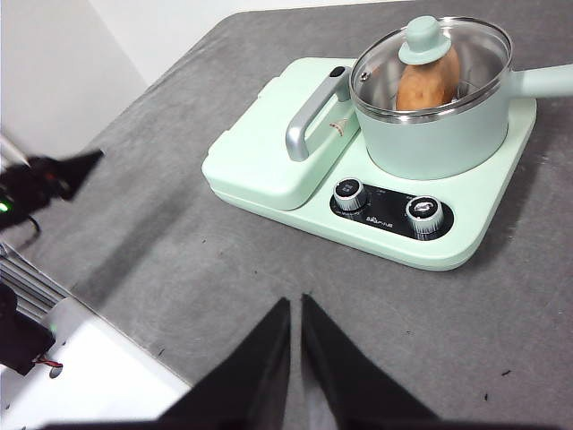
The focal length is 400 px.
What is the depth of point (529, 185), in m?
0.446
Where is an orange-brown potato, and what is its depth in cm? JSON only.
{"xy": [428, 85], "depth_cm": 40.3}
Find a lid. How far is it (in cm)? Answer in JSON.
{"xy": [482, 45], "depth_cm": 41.1}
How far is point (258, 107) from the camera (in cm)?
57.9
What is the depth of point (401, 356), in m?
0.379
